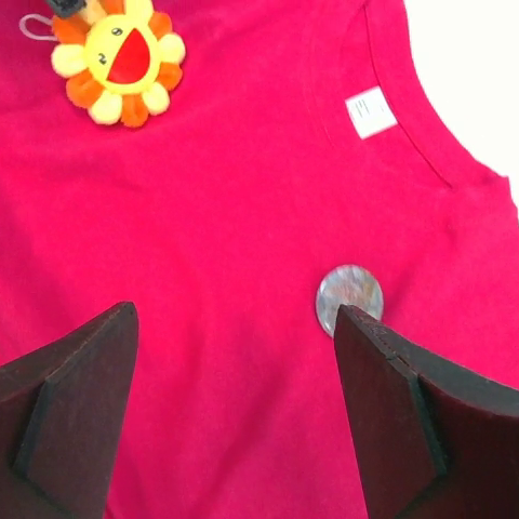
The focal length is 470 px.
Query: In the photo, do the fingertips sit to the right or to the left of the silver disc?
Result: left
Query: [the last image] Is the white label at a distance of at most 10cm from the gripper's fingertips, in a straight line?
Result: no
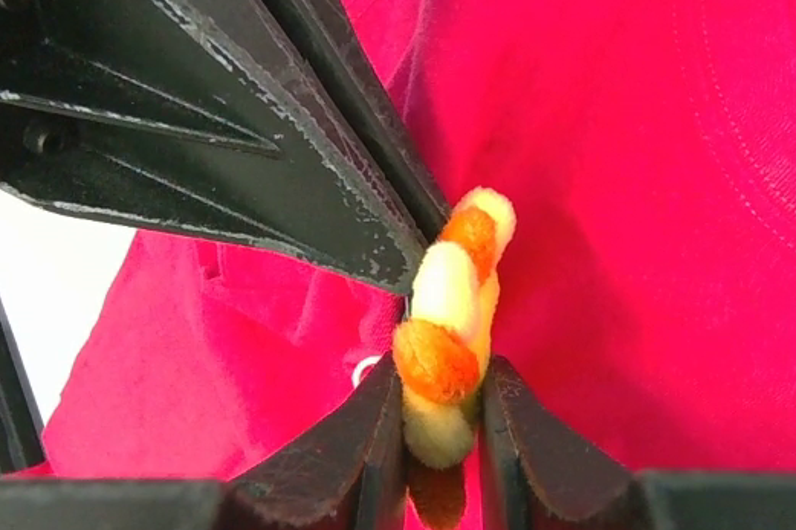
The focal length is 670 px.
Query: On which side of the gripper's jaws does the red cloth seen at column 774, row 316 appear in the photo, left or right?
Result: right
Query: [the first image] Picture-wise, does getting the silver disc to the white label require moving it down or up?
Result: up
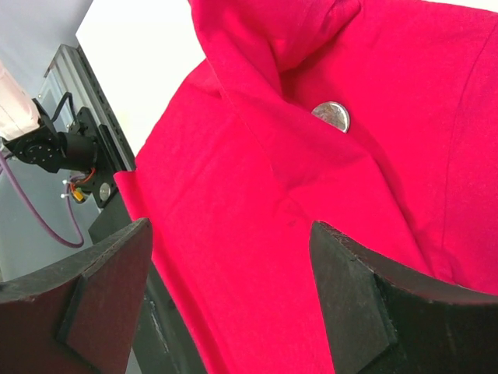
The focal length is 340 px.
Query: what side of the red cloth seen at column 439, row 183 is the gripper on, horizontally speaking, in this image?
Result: left
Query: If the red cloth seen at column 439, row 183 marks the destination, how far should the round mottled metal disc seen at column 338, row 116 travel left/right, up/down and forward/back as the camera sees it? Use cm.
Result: 6.8cm to the right, then 6.7cm down, then 5.5cm back
